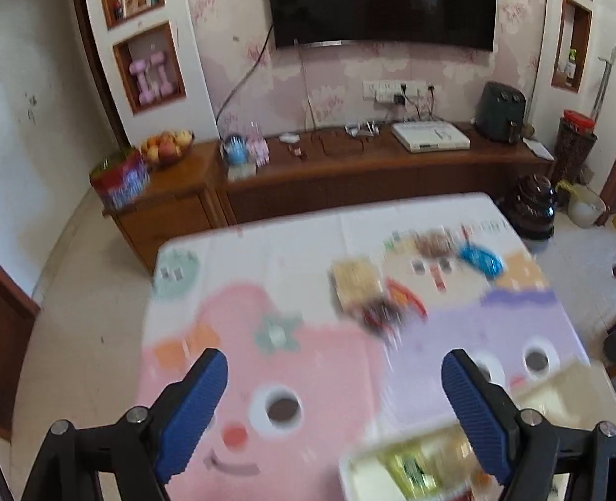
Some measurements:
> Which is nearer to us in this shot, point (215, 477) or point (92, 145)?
point (215, 477)
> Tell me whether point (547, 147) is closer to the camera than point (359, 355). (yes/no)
No
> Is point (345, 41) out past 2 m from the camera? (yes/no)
No
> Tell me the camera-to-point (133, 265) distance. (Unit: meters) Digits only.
1.50
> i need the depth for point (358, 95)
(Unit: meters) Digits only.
1.37
